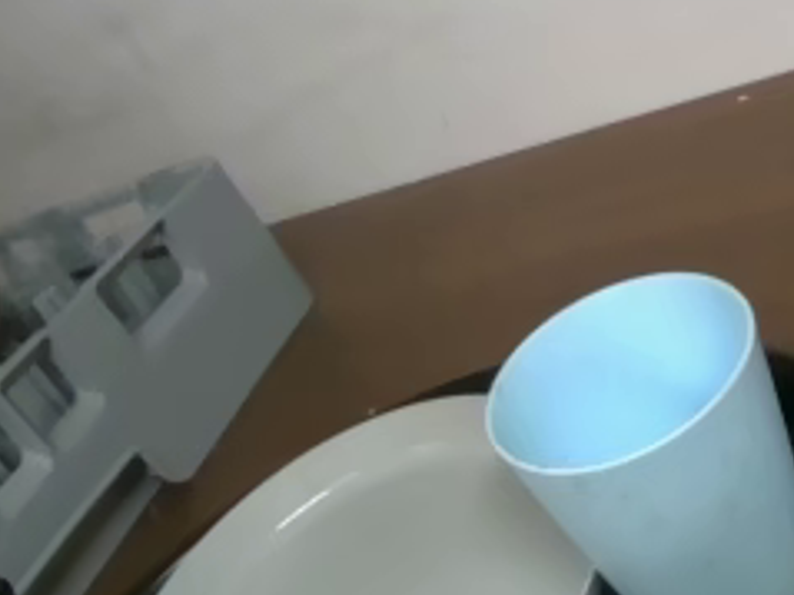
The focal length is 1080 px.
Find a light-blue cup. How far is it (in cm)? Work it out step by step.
Position in the image: (639, 490)
Edges: (540, 500), (786, 428)
Size in the image = √((786 - 540)² + (500 - 428)²) = 256 px
Real size ≈ 6.6 cm
Distance from the camera = focal length × real size / size in the image = 1080 × 6.6 / 256 = 27.8 cm
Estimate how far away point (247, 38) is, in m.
0.70
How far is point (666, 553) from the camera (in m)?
0.28
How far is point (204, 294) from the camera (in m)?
0.53
